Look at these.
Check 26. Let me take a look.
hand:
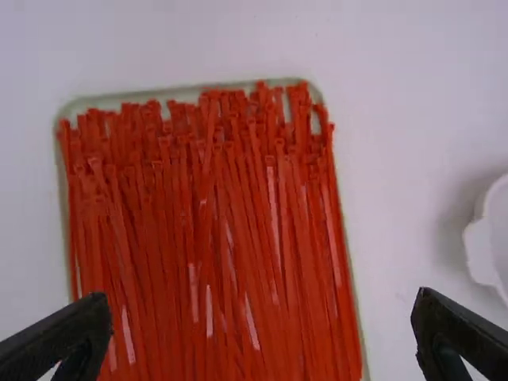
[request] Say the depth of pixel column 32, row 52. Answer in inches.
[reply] 11.8
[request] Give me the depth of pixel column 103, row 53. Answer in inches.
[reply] 12.1
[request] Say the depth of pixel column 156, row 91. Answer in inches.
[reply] 11.9
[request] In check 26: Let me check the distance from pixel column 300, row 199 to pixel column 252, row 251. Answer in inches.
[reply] 2.7
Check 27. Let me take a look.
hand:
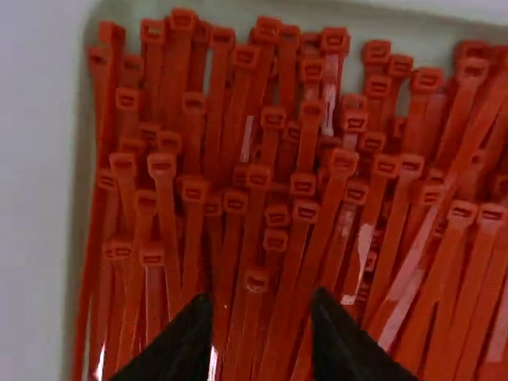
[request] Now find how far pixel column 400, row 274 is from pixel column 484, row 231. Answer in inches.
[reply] 1.4
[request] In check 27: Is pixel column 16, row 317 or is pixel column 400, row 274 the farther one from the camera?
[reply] pixel column 16, row 317
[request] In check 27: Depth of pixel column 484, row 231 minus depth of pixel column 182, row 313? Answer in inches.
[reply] 1.5
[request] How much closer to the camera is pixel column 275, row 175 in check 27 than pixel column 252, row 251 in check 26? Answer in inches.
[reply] 6.8
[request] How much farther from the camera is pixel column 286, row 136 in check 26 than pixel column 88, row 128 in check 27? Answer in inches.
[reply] 7.1
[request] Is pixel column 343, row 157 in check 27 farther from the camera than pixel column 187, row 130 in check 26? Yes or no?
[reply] No
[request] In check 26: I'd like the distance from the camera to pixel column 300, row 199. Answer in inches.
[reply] 11.9
